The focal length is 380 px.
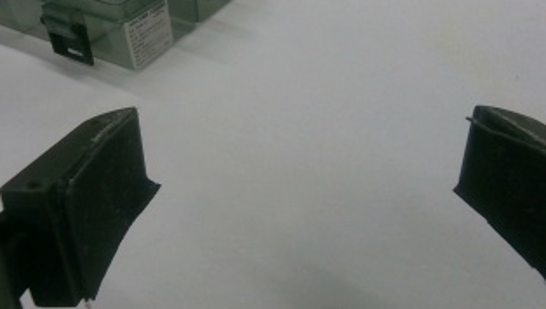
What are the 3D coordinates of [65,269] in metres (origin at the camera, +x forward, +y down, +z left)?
(0.066, 0.020, 0.036)

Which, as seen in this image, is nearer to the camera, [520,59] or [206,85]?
[206,85]

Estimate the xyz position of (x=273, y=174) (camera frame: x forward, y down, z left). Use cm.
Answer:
(17.0, 0.9, -0.1)

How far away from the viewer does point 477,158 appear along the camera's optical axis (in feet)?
0.298

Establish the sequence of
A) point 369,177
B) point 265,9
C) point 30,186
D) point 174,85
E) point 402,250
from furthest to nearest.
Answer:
point 265,9
point 174,85
point 369,177
point 402,250
point 30,186

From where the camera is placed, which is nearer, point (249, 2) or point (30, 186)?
point (30, 186)

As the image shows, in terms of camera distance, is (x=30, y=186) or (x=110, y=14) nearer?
(x=30, y=186)

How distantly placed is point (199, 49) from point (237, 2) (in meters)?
0.069

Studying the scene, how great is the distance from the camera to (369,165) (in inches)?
6.85

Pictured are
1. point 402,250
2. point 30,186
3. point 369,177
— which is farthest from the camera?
point 369,177

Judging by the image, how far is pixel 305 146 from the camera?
182mm

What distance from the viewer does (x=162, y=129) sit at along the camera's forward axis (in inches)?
7.42

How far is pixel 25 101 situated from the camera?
0.200 meters

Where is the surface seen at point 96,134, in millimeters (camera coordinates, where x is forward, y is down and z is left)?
(78, -4, 36)

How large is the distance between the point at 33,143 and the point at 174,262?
9.8 centimetres

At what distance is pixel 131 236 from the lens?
0.149m

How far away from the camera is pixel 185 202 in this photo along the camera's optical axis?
0.523ft

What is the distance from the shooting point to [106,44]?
0.674 feet

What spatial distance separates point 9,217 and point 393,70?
209 millimetres

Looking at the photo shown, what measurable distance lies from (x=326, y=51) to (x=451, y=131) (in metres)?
0.092

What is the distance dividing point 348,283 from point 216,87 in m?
0.127

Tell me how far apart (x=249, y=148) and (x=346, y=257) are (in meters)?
0.068

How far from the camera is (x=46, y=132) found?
0.185 meters
